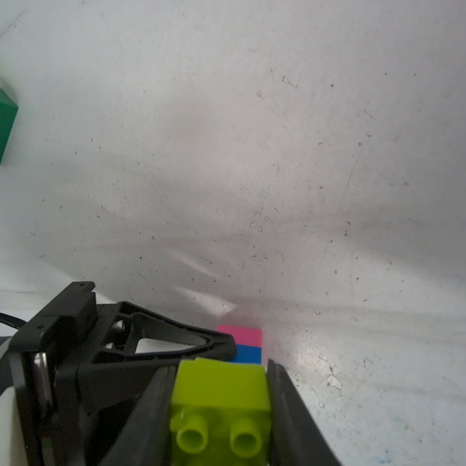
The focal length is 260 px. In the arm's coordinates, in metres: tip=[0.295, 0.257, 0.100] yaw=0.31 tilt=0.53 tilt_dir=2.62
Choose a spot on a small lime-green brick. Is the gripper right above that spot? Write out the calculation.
Small lime-green brick: pixel (219, 397)
Where the gripper would land: (220, 382)
Gap right in the image ≈ 0.007 m
Gap up in the image ≈ 0.008 m (measured parallel to the ground, though from here the point appears below the landing spot)
Image right, in the arm's axes = (cos(yaw), sin(yaw)) = (cos(0.31), sin(0.31)) = (0.952, 0.305)
Image up, in the arm's axes = (-sin(yaw), cos(yaw)) = (-0.305, 0.952)
Move = gap right × image right + gap up × image up = 0.007 × (0.952, 0.305) + 0.008 × (-0.305, 0.952) = (0.004, 0.010) m
Target = tip + move = (0.295, 0.257) + (0.004, 0.010) = (0.299, 0.267) m
Length of the move = √(0.004² + 0.010²) = 0.011 m
Lined up (within 0.02 m)? 0.011 < 0.02, so yes
